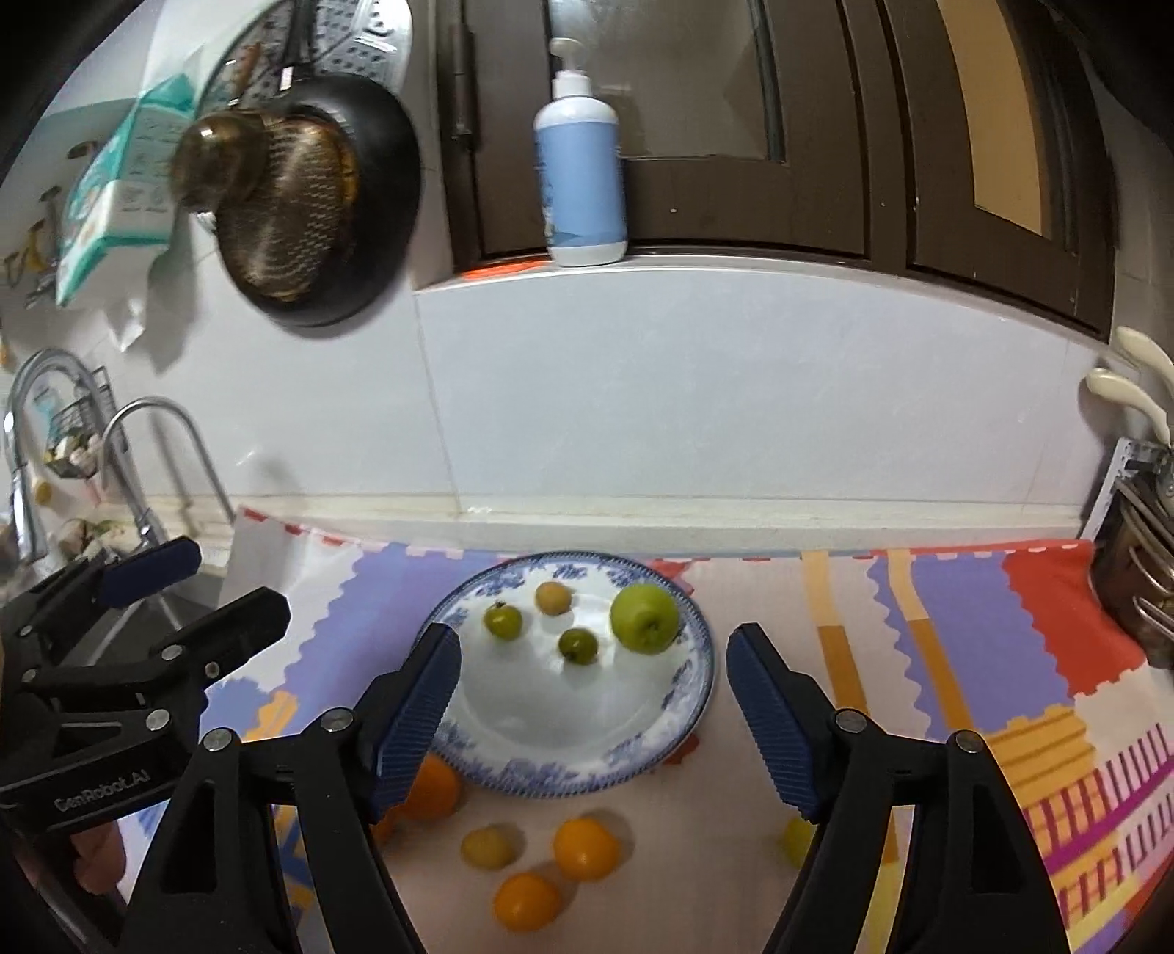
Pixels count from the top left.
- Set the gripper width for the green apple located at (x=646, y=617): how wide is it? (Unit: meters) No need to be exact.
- Roughly 0.05 m.
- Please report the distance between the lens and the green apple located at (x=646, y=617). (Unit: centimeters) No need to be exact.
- Roughly 29 cm.
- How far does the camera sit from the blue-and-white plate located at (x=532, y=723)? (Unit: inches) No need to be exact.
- Roughly 10 in.
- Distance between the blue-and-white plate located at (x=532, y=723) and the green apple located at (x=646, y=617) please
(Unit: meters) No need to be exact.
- Roughly 0.10 m.
